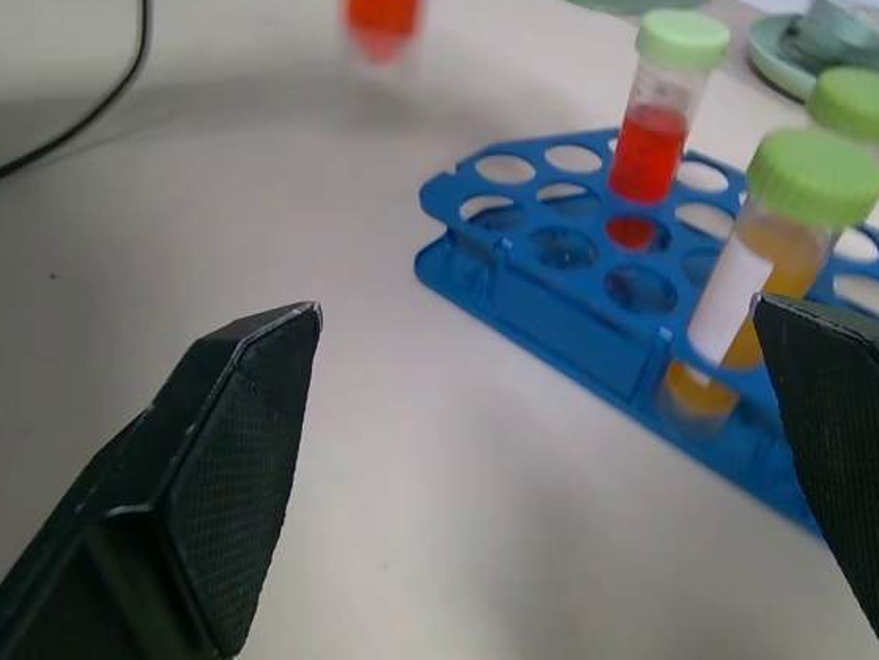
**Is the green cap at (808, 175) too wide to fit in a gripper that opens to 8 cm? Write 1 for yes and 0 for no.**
0

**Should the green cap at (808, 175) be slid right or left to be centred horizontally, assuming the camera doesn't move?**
left

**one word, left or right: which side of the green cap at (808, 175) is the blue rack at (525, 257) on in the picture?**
left

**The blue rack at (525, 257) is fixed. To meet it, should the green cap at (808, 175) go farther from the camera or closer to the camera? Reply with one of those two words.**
farther

